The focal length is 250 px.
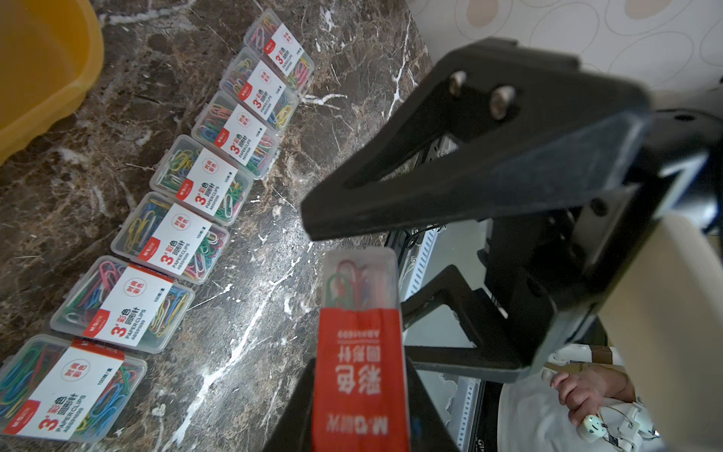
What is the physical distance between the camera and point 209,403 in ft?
0.813

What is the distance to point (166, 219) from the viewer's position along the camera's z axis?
204 millimetres

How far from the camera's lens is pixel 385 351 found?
6.7 cm

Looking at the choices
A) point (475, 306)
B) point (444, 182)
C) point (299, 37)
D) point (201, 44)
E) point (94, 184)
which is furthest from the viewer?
point (299, 37)

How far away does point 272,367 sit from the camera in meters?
0.292

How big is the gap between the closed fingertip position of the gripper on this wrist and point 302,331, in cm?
24.7

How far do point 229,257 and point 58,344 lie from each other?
0.122 meters

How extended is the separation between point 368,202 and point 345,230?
0.010m

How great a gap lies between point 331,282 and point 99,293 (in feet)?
0.679

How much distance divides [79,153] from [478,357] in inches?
11.79

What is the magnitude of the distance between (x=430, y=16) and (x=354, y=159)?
24.80 inches

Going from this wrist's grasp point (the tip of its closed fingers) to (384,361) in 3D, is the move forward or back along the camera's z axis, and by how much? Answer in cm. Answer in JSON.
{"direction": "back", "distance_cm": 3.0}

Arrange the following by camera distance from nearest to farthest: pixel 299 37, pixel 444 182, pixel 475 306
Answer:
pixel 444 182 < pixel 475 306 < pixel 299 37

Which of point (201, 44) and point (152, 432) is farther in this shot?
point (201, 44)

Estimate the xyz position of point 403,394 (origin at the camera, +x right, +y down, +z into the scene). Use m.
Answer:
(0.011, 0.039, 0.063)

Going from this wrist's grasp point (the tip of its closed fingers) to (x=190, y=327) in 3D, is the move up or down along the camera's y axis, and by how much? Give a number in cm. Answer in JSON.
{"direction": "down", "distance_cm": 3.9}

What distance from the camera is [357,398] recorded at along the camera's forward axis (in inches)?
2.43

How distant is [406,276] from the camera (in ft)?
1.535

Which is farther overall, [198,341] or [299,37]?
[299,37]

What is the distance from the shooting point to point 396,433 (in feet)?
0.194

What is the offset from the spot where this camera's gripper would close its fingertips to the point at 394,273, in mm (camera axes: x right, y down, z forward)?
(11, -37, -16)

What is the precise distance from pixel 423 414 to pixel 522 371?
0.092m

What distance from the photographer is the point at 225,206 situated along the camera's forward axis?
23.8cm

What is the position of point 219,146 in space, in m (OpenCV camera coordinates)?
(-0.127, -0.068, 0.232)

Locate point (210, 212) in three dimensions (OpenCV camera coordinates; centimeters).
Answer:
(-13.2, -1.1, 22.6)

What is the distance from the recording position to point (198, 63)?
0.243 meters
